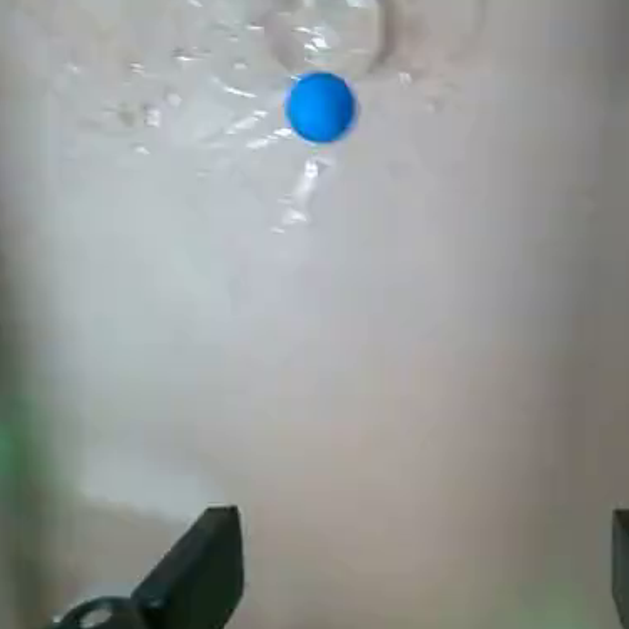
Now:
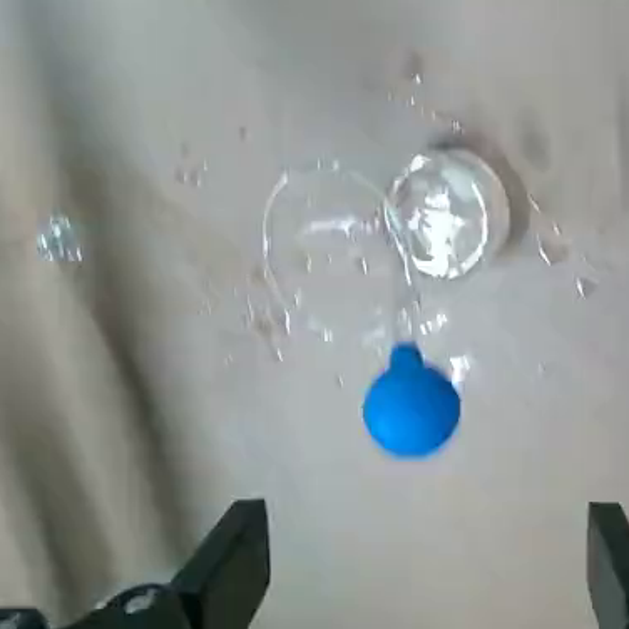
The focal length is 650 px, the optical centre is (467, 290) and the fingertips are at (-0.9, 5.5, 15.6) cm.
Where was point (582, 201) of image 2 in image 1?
[443, 33]
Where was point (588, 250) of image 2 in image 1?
[443, 74]
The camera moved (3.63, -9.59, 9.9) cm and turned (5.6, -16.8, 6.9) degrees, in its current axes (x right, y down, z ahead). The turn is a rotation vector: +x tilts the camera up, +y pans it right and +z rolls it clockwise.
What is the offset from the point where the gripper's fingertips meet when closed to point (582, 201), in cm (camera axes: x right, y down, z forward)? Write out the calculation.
In image 1: (443, 33)
Lens distortion: small
Without the rotation = (443, 33) rotated by (-5.6, 16.8, -6.9) degrees = (607, 92)
Parallax in y = 92 - 201 = -109 px
Pixels from centre = 92 - 290 = -198 px
Depth = (focal length · move down - pixels from centre · move ahead) / parallax = (650 · (-9.59) - (-198) · 9.9) / (-109) = (-6233.5 - (-1960.2)) / (-109) = -4273.3 / (-109) = 39.2 cm
Right of the camera = (x - centre x) · depth / focal length = (582 - 467) · 39.2 / 650 = 6.9 cm
Down from the camera = (y - centre y) · depth / focal length = (201 - 290) · 39.2 / 650 = -5.4 cm
Offset = (right, down, depth) - fingertips = (6.9, -5.4, 39.2) - (-0.9, 5.5, 15.6) = (7.8, -10.9, 23.6) cm
If I closed now, would that point be between the fingertips? no
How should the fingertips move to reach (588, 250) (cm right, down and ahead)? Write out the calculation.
In image 1: (443, 74)
Lens distortion: small
Without the rotation = (443, 74) rotated by (-5.6, 16.8, -6.9) degrees = (613, 131)
Parallax in y = 131 - 250 = -119 px
Pixels from centre = 131 - 290 = -159 px
Depth = (focal length · move down - pixels from centre · move ahead) / parallax = (650 · (-9.59) - (-159) · 9.9) / (-119) = (-6233.5 - (-1574.1)) / (-119) = -4659.4 / (-119) = 39.2 cm
Right of the camera = (x - centre x) · depth / focal length = (588 - 467) · 39.2 / 650 = 7.3 cm
Down from the camera = (y - centre y) · depth / focal length = (250 - 290) · 39.2 / 650 = -2.4 cm
Offset = (right, down, depth) - fingertips = (7.3, -2.4, 39.2) - (-0.9, 5.5, 15.6) = (8.2, -7.9, 23.6) cm
If I closed now, would that point be between the fingertips? no
